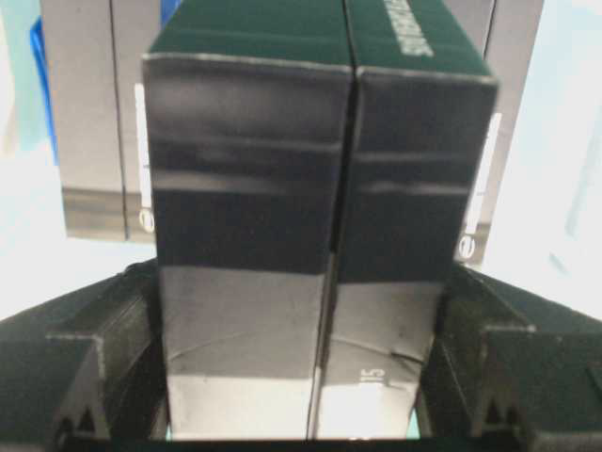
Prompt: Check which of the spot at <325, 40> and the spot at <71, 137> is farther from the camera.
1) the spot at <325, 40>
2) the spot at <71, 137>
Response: 2

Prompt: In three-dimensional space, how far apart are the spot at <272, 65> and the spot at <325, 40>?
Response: 13 millimeters

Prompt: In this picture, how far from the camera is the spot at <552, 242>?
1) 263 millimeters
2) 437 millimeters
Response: 2

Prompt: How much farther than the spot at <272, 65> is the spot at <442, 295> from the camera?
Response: 23 millimeters

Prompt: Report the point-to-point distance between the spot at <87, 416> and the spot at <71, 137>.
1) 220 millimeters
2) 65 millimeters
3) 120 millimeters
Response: 1

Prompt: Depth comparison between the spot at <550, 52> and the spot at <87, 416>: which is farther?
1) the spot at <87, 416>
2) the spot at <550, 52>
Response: 2

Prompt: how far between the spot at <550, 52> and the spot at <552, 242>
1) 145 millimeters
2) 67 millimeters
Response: 1

